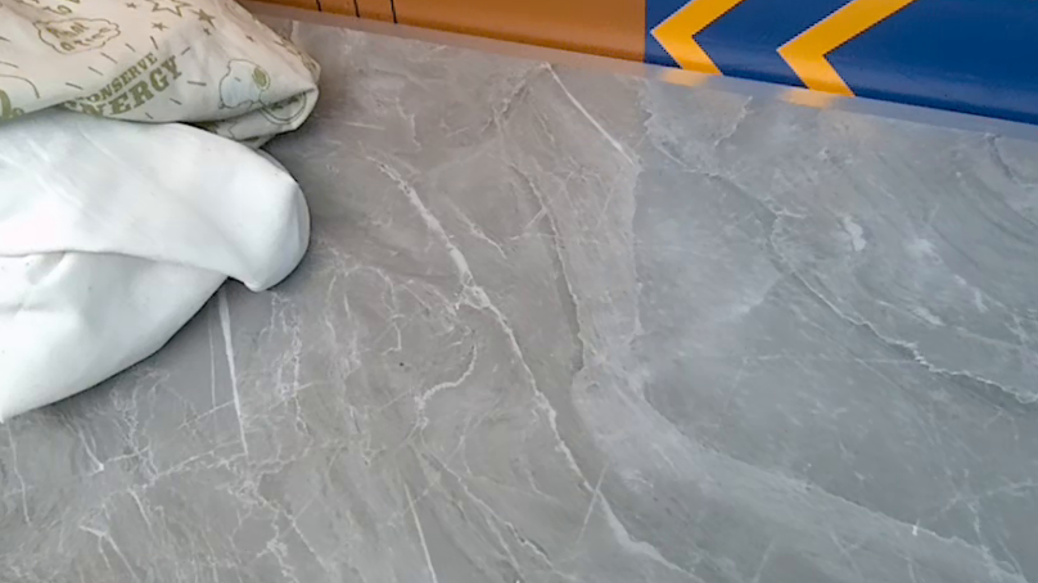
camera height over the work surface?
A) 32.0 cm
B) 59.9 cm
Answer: A
